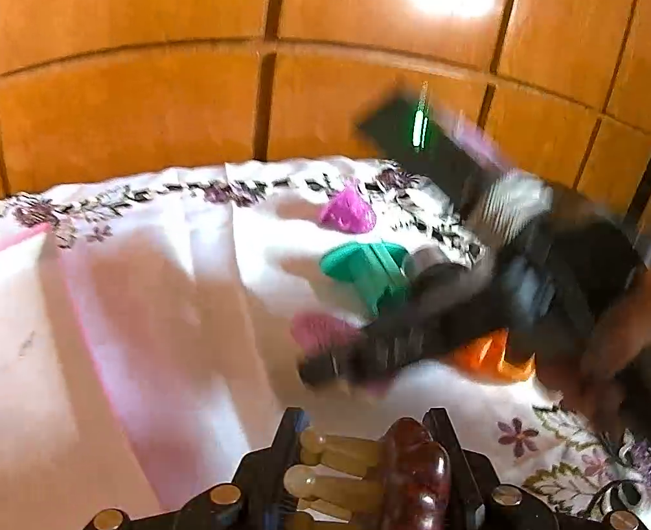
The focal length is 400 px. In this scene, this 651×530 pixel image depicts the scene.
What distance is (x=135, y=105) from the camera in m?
0.445

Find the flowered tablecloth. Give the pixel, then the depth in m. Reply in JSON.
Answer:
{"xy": [212, 314], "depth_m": 0.263}

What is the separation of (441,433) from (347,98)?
0.536m

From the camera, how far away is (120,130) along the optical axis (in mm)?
454

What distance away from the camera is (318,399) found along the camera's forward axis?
8.49 inches

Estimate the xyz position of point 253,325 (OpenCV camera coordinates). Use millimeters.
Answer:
(-48, 40, 260)

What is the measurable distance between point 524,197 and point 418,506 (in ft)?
0.319

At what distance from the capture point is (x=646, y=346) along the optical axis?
4.49 inches

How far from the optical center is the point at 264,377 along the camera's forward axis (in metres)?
0.224

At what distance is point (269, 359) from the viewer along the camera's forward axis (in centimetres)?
23.6

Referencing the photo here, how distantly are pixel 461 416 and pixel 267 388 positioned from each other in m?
0.116

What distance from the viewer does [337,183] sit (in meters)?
0.469

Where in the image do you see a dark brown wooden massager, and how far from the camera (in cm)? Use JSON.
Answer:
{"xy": [406, 516], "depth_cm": 6.8}

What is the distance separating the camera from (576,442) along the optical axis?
0.649 ft

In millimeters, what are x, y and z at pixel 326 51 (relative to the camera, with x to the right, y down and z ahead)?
(-4, -298, 499)

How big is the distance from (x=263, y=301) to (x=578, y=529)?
0.246m

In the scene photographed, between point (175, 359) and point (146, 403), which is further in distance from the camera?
point (175, 359)

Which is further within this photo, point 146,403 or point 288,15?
point 288,15

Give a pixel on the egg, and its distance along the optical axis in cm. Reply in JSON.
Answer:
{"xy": [319, 328], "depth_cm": 26.5}

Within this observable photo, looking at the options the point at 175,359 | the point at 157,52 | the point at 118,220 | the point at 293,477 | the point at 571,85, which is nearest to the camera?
the point at 293,477
